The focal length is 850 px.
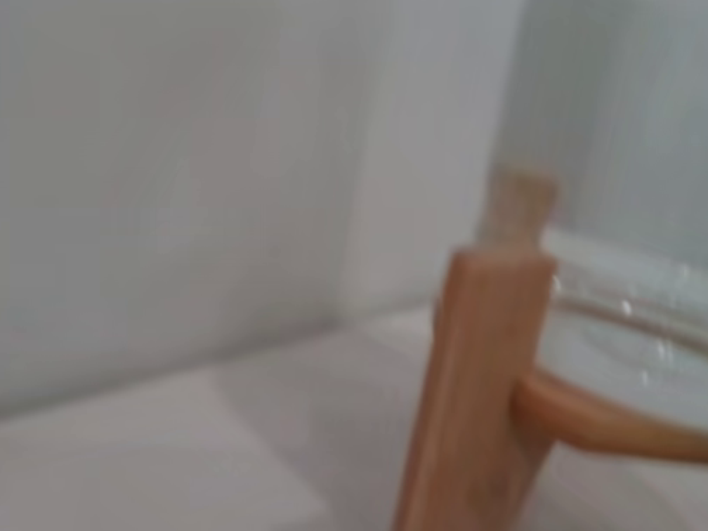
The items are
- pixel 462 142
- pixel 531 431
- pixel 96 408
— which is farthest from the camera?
pixel 462 142

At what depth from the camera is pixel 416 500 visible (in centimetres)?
25.9

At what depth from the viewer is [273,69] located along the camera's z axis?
402 millimetres

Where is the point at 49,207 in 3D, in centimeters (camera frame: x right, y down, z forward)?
(-12.4, -2.4, 35.2)

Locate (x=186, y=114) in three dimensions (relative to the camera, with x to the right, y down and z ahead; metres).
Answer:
(-0.073, -0.066, 0.377)

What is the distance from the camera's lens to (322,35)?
16.25 inches

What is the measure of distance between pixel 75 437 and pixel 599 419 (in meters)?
0.221

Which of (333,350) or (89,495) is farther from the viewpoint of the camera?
(333,350)

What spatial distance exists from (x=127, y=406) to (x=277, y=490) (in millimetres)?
86

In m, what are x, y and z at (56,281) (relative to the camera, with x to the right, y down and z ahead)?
(-0.128, 0.007, 0.371)

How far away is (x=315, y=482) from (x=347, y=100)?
0.199 metres

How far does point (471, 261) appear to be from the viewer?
0.234 m

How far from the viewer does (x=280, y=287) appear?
1.557ft

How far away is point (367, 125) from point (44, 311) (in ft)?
0.642

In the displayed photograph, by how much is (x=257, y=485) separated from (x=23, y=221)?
0.143m

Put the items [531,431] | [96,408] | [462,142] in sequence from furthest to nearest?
[462,142] → [96,408] → [531,431]

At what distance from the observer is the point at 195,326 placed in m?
0.441

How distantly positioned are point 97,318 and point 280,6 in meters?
0.164

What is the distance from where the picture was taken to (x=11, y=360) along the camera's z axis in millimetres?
373

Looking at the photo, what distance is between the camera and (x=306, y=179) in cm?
45.3

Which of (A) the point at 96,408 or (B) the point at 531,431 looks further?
(A) the point at 96,408

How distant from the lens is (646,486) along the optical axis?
1.332 ft

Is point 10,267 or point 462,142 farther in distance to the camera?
point 462,142
